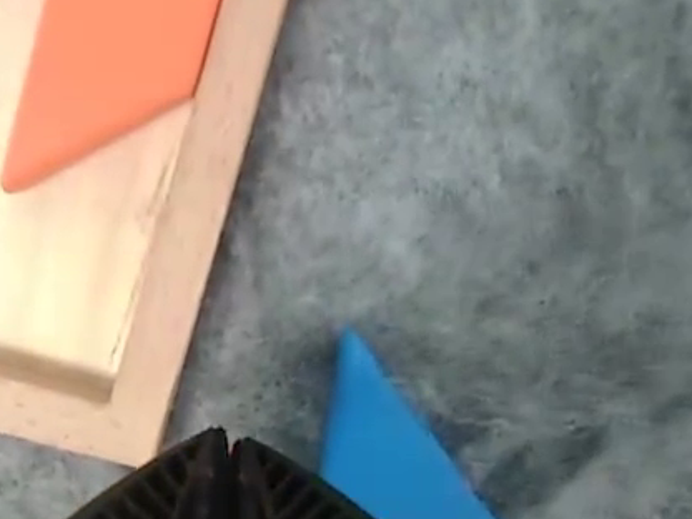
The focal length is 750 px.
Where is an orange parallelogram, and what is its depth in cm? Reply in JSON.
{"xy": [130, 5], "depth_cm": 11.5}
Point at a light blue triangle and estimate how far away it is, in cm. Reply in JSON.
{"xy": [381, 458], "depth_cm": 13.1}
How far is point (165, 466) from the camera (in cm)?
11.1
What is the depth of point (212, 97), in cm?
11.9
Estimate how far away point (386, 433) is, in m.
0.131
